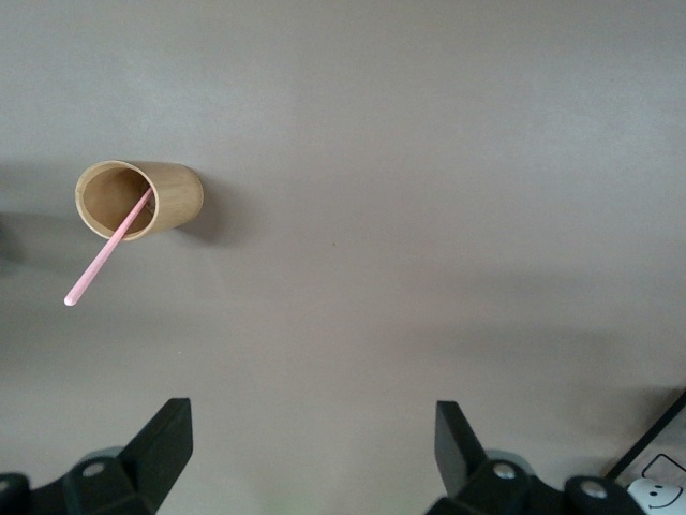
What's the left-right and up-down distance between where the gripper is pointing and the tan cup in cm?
left by 24.3 / up by 10.4
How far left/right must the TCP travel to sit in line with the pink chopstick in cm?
left by 21.6
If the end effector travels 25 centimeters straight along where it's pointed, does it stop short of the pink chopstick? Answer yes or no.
no
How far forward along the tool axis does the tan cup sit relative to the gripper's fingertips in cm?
30.2
